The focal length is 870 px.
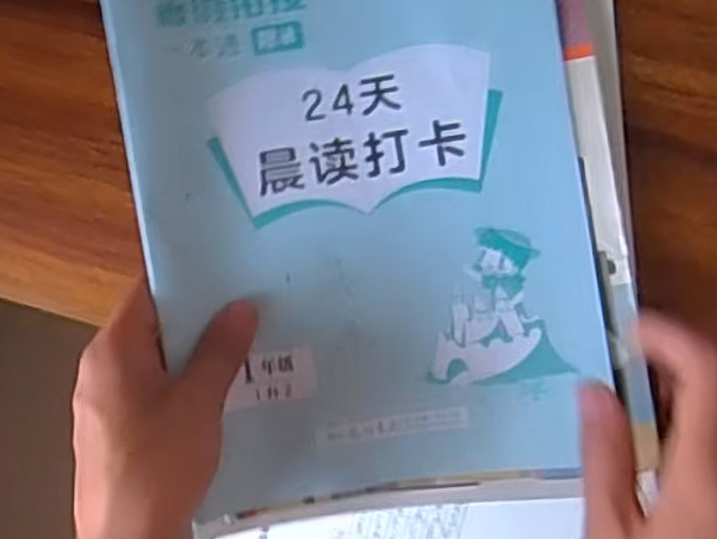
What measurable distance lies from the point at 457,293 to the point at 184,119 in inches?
5.42

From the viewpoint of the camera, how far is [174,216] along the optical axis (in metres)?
0.36

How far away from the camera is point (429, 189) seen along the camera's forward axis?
0.38 metres

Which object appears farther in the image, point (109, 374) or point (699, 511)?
point (109, 374)

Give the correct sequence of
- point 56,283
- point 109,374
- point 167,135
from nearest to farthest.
1. point 109,374
2. point 167,135
3. point 56,283

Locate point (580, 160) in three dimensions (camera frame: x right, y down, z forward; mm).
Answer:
(91, -45, 369)

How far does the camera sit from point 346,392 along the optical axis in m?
0.38

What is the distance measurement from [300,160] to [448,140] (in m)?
0.06

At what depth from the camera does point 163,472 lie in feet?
1.00

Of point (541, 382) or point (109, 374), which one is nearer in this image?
point (109, 374)

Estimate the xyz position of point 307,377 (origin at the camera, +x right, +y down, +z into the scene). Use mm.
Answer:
(-22, 47, 376)

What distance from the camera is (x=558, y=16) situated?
14.41 inches

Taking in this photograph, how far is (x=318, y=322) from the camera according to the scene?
37.7 centimetres

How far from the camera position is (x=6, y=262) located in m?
0.40

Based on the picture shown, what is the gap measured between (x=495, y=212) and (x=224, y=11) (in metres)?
0.14

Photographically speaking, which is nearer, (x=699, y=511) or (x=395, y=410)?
(x=699, y=511)

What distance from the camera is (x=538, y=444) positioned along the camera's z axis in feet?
1.23

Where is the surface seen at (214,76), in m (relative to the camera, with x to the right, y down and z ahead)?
(-0.061, -0.082, 0.365)

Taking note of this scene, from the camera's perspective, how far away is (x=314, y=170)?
0.37 metres

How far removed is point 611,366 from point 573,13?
0.478ft

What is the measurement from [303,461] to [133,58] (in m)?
0.18

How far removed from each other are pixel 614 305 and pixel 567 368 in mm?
32

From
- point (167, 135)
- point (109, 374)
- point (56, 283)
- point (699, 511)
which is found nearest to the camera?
point (699, 511)
